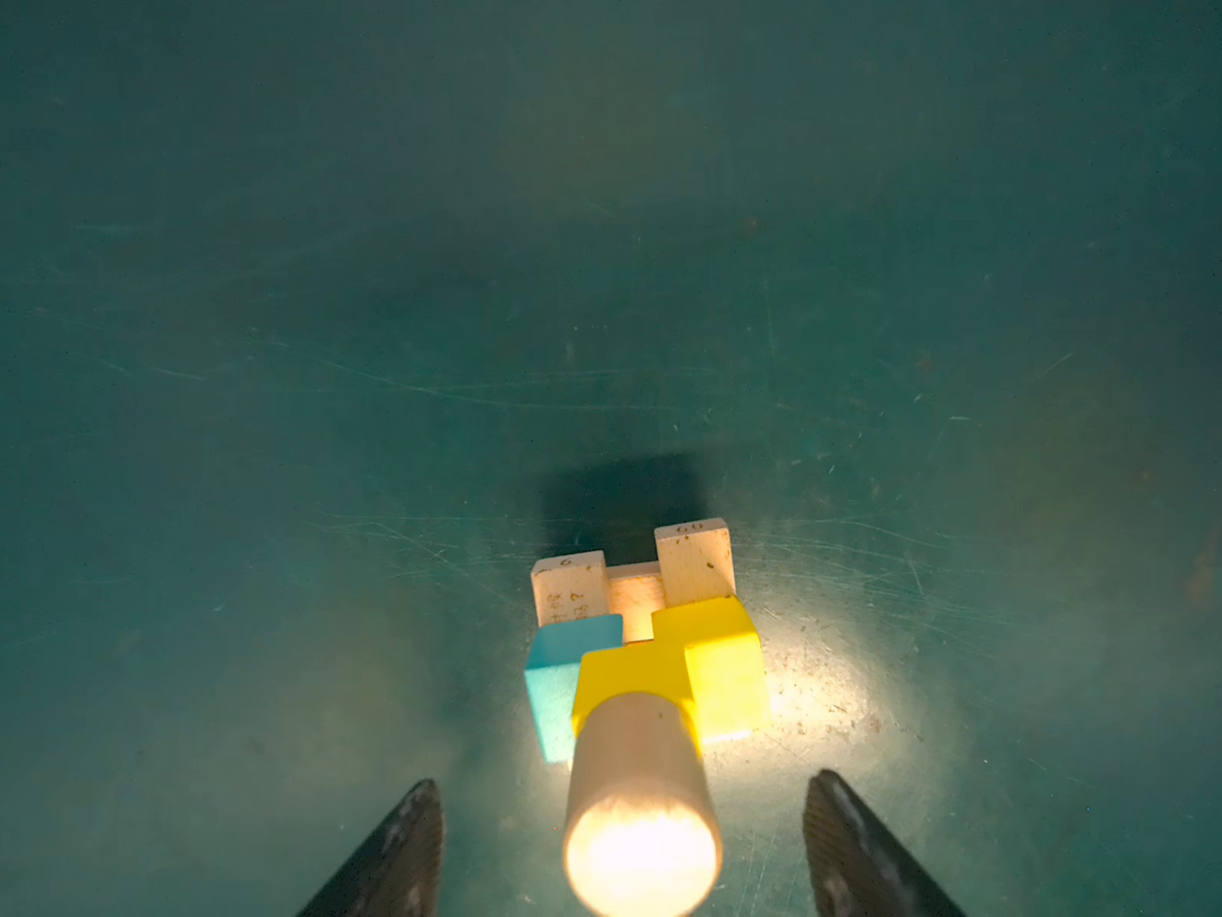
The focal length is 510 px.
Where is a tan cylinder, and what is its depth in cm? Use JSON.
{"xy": [639, 793], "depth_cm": 10.4}
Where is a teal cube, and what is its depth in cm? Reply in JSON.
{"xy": [555, 692], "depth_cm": 15.1}
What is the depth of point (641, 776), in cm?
10.6
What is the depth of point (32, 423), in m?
0.193
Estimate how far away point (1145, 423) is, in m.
0.187
